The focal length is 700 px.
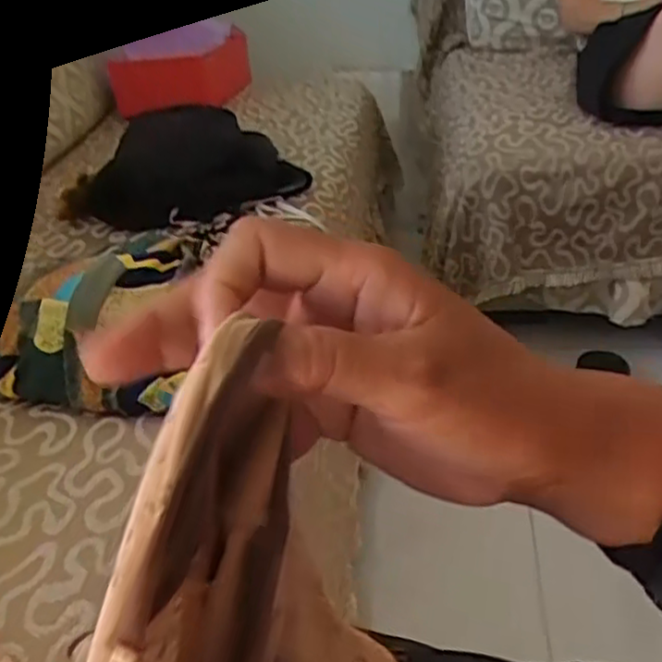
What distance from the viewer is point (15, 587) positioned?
0.491 m

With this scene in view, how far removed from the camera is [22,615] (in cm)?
47.1

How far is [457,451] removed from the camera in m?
0.208

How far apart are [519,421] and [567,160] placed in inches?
34.36

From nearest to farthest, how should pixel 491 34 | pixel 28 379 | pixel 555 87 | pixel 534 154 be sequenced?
1. pixel 28 379
2. pixel 534 154
3. pixel 555 87
4. pixel 491 34

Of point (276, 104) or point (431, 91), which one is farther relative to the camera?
point (431, 91)

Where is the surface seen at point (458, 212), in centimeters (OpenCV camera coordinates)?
(19.8, -18.5, 108.3)

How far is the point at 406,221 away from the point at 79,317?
109.5cm

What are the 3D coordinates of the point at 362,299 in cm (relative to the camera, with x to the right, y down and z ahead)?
(1.0, -1.0, 21.8)

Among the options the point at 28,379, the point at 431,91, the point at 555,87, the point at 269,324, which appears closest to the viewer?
the point at 269,324

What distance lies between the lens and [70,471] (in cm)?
58.3

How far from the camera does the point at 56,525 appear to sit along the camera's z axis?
0.537 metres

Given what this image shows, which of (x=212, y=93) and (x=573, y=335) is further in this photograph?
(x=212, y=93)

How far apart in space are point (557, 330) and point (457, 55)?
568mm

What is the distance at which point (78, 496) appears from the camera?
1.829ft

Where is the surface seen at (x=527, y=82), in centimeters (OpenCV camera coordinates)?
(33.1, -41.8, 117.1)

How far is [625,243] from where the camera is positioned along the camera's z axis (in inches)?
41.78

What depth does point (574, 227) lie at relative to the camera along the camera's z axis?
1.059 meters

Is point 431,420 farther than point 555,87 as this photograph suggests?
No

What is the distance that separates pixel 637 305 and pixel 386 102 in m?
0.817

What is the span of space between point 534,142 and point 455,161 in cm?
15.8

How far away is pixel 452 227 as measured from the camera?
3.609 ft

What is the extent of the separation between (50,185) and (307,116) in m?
0.443
